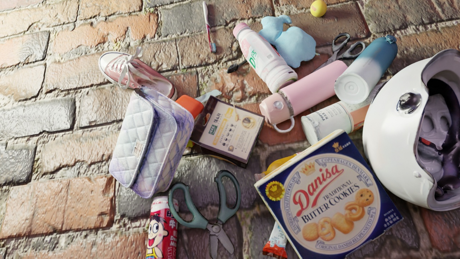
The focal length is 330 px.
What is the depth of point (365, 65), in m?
0.635
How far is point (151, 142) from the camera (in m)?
0.605
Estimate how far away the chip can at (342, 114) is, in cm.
66.6
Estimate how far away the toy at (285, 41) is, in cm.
78.9
